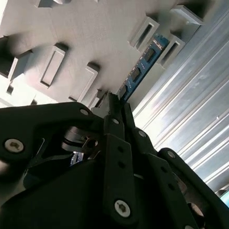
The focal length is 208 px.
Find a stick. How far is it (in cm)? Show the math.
Location: (140, 67)
Edge pixels: (123, 99), (163, 36)
Apparent size = sqrt((163 - 123)^2 + (99 - 36)^2) = 75 px
Actual size ≈ 5.2 cm
Depth = focal length * actual size / apparent size = 208 * 5.2 / 75 = 14.4 cm
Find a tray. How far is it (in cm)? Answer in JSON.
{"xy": [91, 32], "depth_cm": 25.1}
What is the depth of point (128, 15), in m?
0.239
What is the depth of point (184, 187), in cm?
10.7
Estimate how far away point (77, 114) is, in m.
0.114
